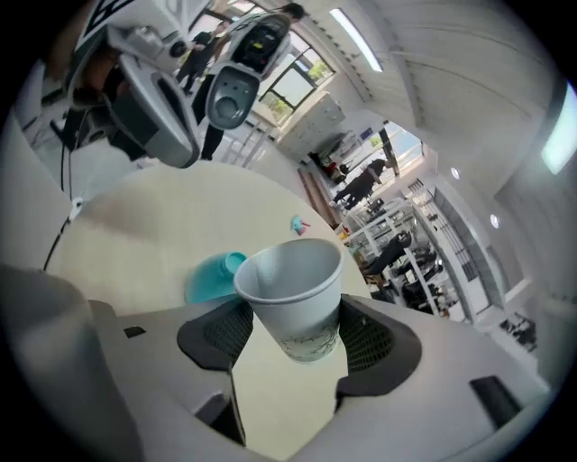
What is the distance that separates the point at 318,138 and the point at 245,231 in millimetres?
3929

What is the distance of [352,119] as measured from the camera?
3.224m

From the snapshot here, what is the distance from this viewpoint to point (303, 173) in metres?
3.371

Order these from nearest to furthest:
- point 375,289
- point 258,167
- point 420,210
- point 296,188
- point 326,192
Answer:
point 375,289
point 420,210
point 258,167
point 296,188
point 326,192

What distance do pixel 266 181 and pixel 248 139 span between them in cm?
234.3

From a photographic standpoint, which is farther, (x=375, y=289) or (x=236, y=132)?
(x=236, y=132)

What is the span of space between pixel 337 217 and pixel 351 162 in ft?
10.224

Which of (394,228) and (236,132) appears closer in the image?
(394,228)

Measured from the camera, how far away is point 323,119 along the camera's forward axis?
281.2cm

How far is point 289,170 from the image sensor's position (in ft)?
10.122

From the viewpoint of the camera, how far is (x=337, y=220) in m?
2.693

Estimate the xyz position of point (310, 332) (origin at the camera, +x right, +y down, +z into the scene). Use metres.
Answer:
(0.010, 0.061, 0.070)

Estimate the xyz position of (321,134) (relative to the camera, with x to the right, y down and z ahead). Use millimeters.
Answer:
(729, -2529, 3176)

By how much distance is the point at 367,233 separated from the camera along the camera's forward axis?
6.093ft

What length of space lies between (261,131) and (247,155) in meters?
1.438

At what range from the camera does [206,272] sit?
0.121 m

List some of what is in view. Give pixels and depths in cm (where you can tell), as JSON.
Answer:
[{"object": "cup", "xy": [297, 293]}, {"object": "teal container", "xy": [215, 274], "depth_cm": 11.6}]

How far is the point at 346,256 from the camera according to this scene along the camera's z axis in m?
0.643
